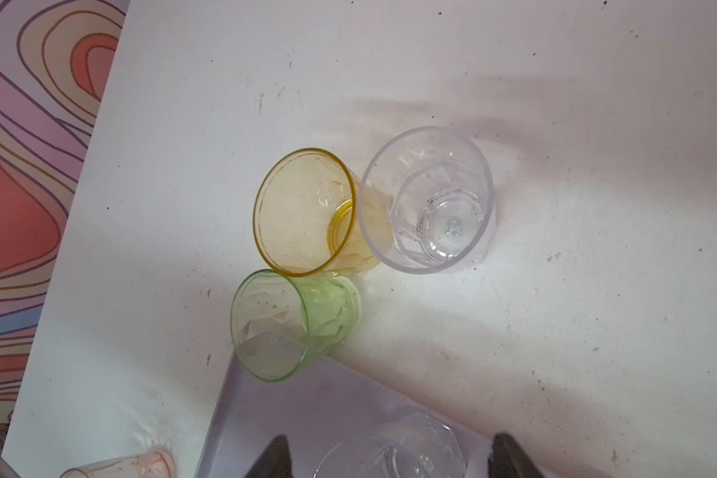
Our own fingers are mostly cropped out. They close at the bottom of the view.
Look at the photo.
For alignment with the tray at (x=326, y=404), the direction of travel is left.
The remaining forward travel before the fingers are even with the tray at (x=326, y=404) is 166 millimetres.
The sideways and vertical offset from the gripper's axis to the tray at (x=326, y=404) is 55 millimetres left and 171 millimetres down.
